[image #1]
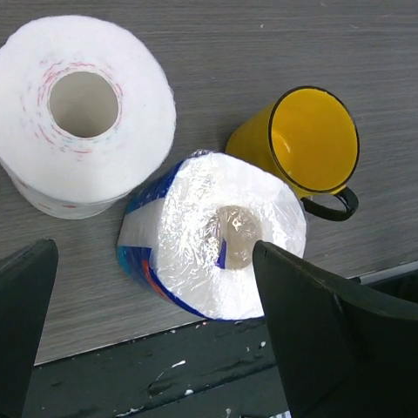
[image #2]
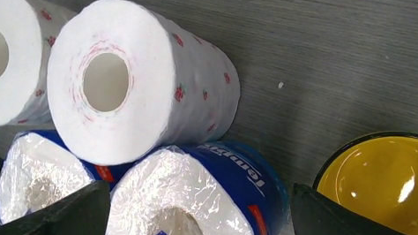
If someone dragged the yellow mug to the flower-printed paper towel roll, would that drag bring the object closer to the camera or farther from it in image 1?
closer
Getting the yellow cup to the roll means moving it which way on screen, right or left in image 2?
left
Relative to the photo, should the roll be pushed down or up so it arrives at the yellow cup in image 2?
down
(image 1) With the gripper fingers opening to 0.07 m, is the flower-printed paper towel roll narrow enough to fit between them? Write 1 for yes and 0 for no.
0
